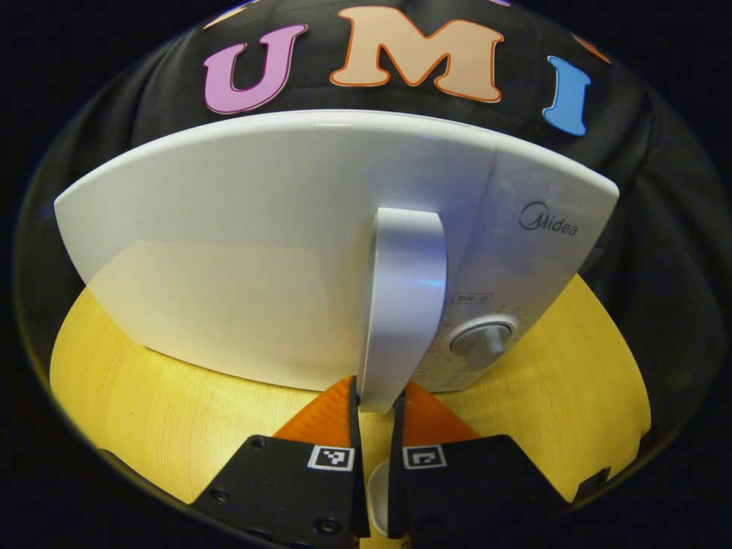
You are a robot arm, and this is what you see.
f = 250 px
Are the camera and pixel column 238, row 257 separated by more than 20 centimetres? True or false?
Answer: False.
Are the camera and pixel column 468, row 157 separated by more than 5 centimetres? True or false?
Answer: True.
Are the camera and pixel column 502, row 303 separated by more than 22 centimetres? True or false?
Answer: False.
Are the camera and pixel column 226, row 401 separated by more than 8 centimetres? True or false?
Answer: True.
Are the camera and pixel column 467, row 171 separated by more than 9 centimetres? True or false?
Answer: False.
